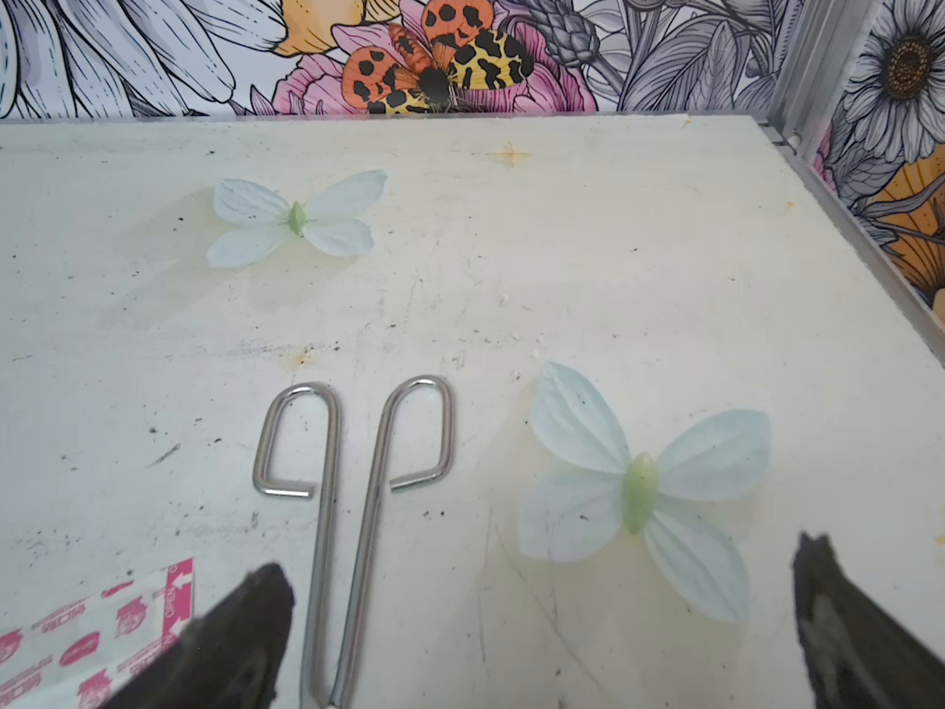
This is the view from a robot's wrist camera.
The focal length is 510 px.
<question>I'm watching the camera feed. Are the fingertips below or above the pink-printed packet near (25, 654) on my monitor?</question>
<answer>above</answer>
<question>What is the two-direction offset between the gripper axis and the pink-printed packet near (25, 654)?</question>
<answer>6 inches left, then 3 inches down</answer>
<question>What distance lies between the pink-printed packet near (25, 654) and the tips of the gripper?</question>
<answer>roughly 7 inches</answer>
